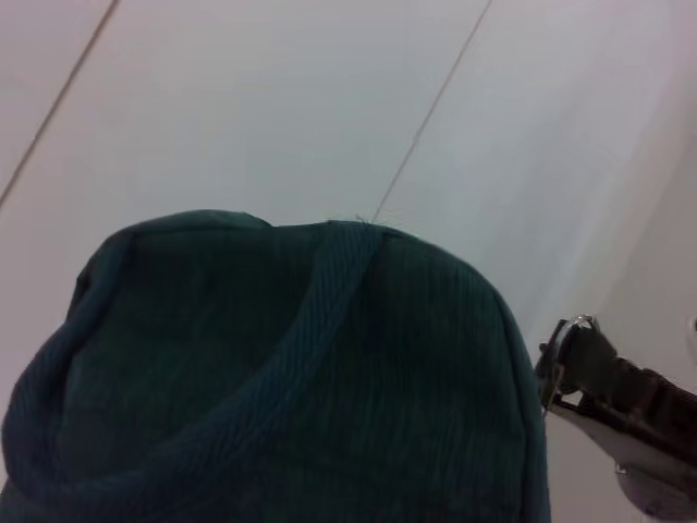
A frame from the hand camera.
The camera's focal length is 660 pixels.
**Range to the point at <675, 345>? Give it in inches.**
53.0 inches.

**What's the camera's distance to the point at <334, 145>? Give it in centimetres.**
60.2 centimetres.

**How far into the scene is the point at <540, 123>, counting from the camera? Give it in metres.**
0.874 metres.

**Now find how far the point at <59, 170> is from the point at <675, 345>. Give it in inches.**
50.2 inches.

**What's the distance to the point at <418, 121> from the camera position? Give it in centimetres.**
68.0 centimetres.

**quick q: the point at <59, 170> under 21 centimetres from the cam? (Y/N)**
N.

